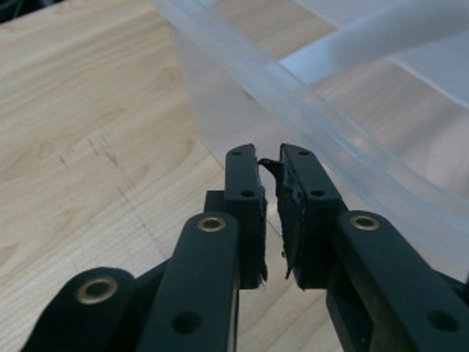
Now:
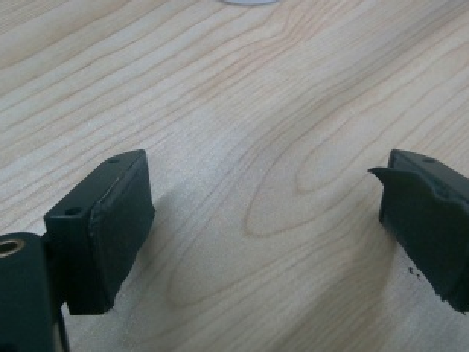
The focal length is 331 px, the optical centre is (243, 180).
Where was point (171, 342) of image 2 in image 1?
out of view
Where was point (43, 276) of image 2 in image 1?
on the gripper
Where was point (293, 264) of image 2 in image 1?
out of view
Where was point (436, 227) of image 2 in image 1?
on the gripper
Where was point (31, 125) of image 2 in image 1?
out of view
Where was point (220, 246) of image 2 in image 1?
out of view
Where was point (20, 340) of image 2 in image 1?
on the gripper
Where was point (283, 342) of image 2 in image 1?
out of view
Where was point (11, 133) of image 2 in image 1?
out of view
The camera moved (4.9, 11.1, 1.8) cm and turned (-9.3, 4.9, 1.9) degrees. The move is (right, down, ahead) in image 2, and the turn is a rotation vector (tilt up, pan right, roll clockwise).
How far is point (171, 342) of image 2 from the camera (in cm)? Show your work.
Same point in image 1: out of view, so can't triangulate
Depth ≈ 8.7 cm
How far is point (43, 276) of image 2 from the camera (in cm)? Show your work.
Same point in image 1: it moves with the camera, so can't triangulate
Depth ≈ 5.7 cm
